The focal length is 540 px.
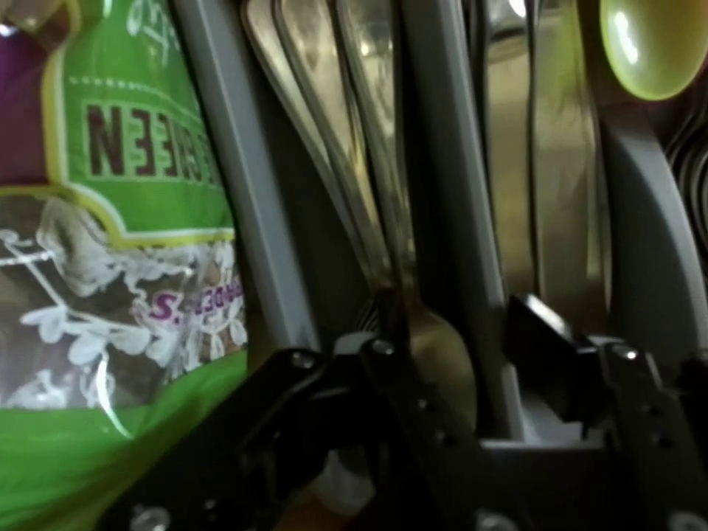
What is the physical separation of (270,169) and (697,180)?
0.467 feet

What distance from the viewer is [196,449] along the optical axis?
92 mm

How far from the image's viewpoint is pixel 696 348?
0.17m

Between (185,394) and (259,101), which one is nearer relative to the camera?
(185,394)

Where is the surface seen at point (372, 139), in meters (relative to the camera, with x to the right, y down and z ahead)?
(0.006, -0.041, 0.178)

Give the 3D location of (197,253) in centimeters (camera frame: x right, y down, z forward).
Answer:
(-3.5, -0.3, 12.2)

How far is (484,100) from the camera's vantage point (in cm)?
17.2

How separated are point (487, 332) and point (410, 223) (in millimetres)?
44

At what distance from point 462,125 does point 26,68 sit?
106 millimetres

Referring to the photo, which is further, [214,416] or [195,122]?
[195,122]

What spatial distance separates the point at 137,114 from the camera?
0.11 m

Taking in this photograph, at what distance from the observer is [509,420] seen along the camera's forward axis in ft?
0.59

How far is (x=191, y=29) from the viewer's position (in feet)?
0.48

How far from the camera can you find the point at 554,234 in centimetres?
18.9

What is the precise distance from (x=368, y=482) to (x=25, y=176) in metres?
0.13

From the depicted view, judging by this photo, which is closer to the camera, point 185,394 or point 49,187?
point 49,187

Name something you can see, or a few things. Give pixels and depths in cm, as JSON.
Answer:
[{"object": "dull metal spoon", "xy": [446, 354], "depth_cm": 18.3}, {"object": "green plastic bag", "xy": [140, 162], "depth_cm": 10.8}, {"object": "yellow-green spoon", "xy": [656, 47], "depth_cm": 16.2}]

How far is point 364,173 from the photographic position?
18.0 cm
